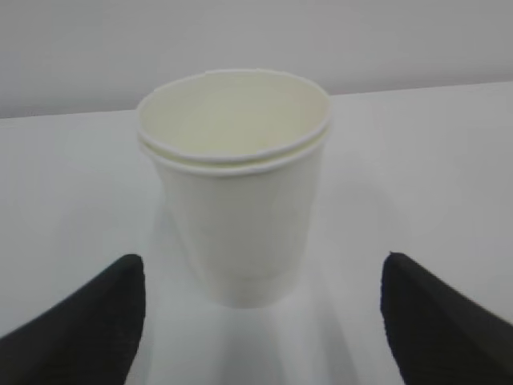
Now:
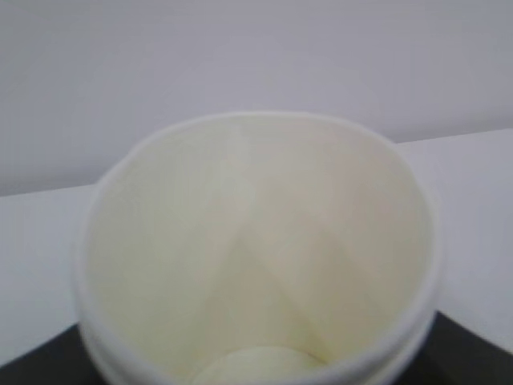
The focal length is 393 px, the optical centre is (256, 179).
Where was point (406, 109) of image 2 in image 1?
[407, 57]
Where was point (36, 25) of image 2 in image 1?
out of view
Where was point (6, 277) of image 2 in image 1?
[53, 176]
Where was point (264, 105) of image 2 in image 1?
[274, 46]
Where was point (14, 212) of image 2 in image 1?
[54, 129]
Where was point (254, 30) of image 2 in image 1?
out of view
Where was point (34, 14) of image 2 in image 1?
out of view
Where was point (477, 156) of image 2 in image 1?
[465, 103]
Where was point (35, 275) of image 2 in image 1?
[76, 176]
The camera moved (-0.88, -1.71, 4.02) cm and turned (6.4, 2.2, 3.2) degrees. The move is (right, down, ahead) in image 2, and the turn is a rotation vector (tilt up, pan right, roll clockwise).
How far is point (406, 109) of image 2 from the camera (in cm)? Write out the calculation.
In image 1: (407, 57)
Lens distortion: small
Corrected for the turn = (407, 57) rotated by (-6.4, -2.2, -3.2) degrees = (380, 98)
Disparity in x = 380 - 406 = -26 px
Pixels from centre = 380 - 256 = 124 px
Depth = (focal length * move right - pixels from centre * move ahead) / disparity = (393 * (-0.88) - 124 * 4.02) / (-26) = (-345.84 - 498.48) / (-26) = -844.32 / (-26) = 32.5 cm
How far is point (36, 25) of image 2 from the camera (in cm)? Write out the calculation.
In image 1: out of view, so can't triangulate
Depth ~ 25.7 cm
